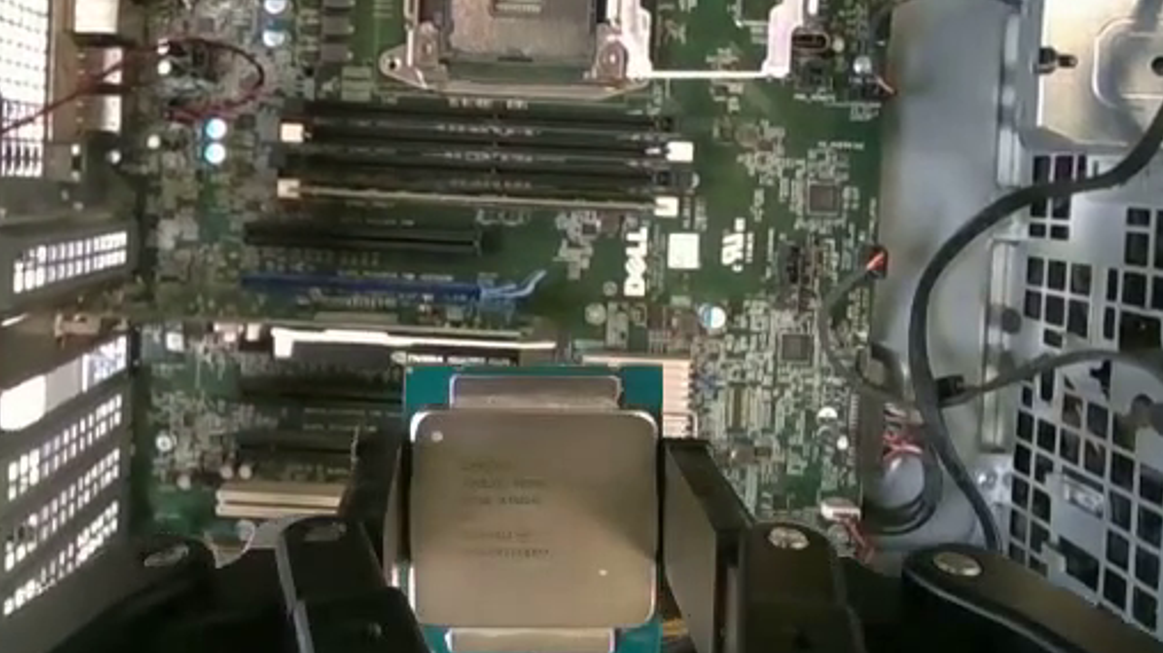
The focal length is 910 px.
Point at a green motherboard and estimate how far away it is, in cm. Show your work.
Location: (519, 90)
Opposite edges: (139, 145), (878, 155)
Size in pixels = √((878 − 139)² + (155 − 145)²) = 739 px
Physical size ≈ 28.4 cm
Depth = focal length × physical size ÷ size in pixels = 910 × 28.4 ÷ 739 = 35.0 cm
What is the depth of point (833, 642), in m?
0.088
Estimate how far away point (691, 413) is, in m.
0.349
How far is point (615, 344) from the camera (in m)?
0.353
